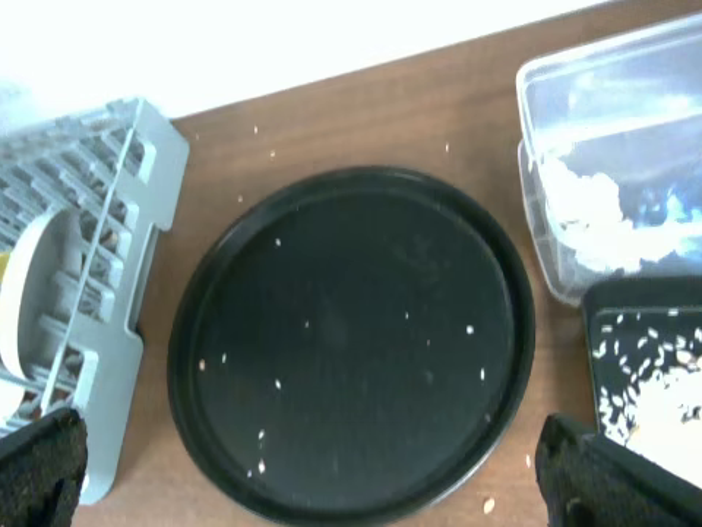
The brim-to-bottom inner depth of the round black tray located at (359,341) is 1.6 centimetres.
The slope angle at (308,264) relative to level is 0 deg.
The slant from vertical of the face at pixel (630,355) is 89 deg.
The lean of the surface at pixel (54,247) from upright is 29 deg.
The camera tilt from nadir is 34 deg.
